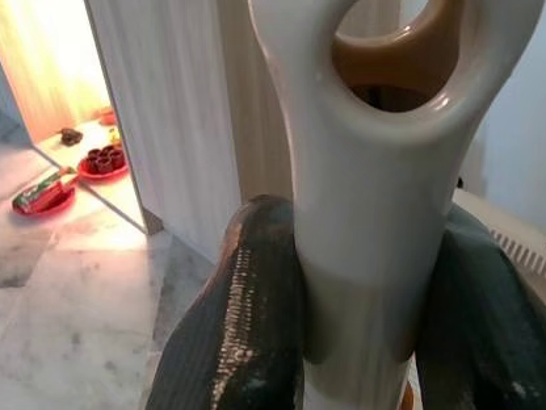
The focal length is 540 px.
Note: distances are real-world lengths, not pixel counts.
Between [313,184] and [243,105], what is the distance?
777 mm

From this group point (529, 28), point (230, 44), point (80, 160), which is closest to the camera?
point (529, 28)

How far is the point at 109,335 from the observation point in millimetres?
1077

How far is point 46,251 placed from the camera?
1.29 metres

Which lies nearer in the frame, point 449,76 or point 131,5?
point 449,76

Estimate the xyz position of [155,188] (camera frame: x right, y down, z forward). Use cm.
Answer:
(-24.5, -3.5, 115.4)

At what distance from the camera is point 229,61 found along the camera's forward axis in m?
0.77

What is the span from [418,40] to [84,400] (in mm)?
1034

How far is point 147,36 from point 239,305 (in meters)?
0.89

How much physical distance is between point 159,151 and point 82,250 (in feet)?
1.26

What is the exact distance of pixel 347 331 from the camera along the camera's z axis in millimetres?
79

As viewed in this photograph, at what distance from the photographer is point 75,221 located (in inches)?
54.26

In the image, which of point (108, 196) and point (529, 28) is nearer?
point (529, 28)

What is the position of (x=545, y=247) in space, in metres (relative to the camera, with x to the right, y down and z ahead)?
(0.232, 0.037, 0.437)

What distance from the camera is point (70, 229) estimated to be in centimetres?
135.6

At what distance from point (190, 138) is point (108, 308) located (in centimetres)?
43.1

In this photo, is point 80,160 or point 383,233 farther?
point 80,160

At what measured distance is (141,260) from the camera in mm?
1244

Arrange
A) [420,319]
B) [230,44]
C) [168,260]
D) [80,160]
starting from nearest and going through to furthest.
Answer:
1. [420,319]
2. [230,44]
3. [168,260]
4. [80,160]

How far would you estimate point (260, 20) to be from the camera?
60mm

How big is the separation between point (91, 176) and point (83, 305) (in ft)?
1.48

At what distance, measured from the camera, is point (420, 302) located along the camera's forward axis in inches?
3.07

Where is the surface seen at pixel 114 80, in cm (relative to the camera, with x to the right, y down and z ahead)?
(-30.0, -23.8, 104.3)
